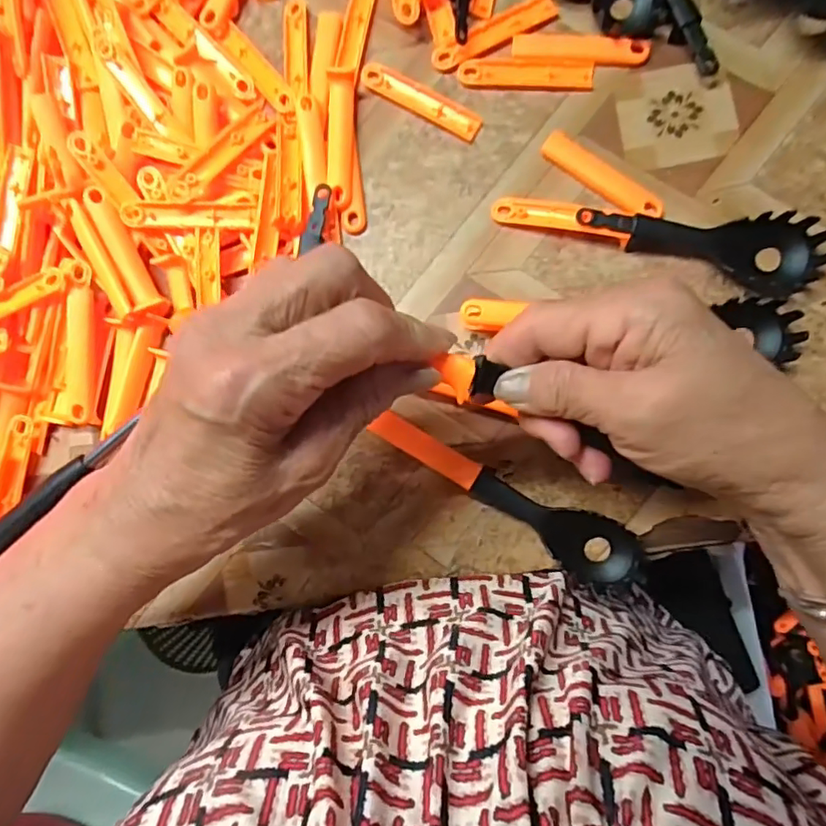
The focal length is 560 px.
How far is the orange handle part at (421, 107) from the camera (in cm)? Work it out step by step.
Edge pixels: (361, 69), (479, 131)
Actual size ≈ 7.7 cm
Apparent size = sqrt((479 - 361)^2 + (131 - 69)^2) = 133 px
Depth = focal length * actual size / apparent size = 560 * 7.7 / 133 = 32.4 cm
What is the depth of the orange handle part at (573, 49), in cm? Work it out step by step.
Edge pixels: (512, 42), (649, 55)
Actual size ≈ 7.9 cm
Apparent size = sqrt((649 - 512)^2 + (55 - 42)^2) = 138 px
Depth = focal length * actual size / apparent size = 560 * 7.9 / 138 = 32.1 cm
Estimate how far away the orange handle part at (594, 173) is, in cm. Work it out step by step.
Edge pixels: (545, 139), (661, 217)
Actual size ≈ 7.8 cm
Apparent size = sqrt((661 - 545)^2 + (217 - 139)^2) = 140 px
Depth = focal length * actual size / apparent size = 560 * 7.8 / 140 = 31.2 cm
